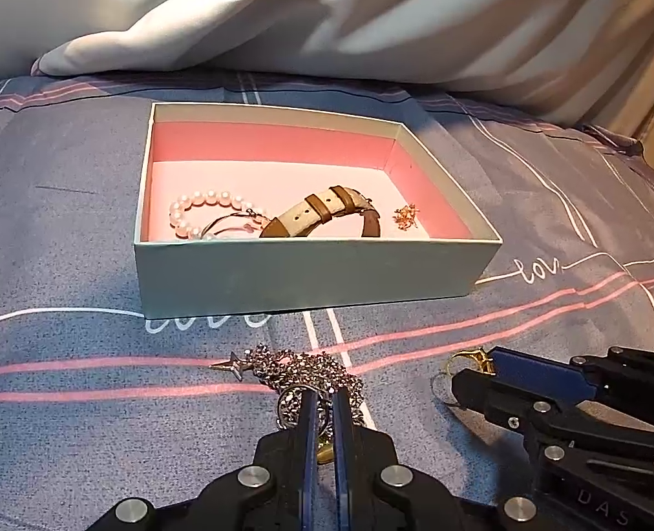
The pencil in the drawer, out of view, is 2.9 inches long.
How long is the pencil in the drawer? 2.9 inches
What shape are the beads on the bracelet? round
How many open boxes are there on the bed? one
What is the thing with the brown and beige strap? a watch
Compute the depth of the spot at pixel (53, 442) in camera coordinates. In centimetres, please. 11.7 centimeters
